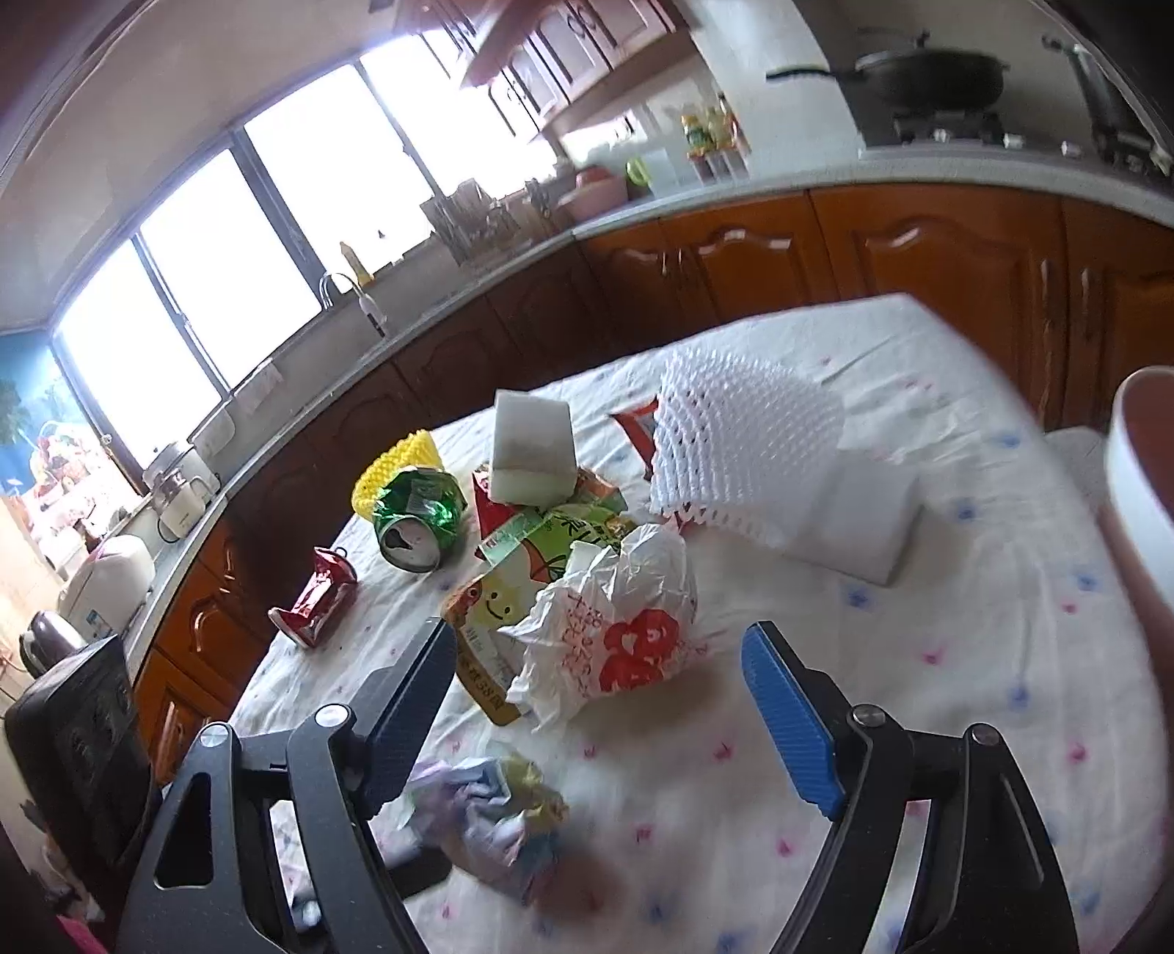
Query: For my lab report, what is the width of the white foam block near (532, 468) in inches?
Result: about 1.9 in
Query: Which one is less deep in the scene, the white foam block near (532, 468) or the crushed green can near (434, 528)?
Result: the white foam block
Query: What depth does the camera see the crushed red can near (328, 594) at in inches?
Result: about 13.4 in
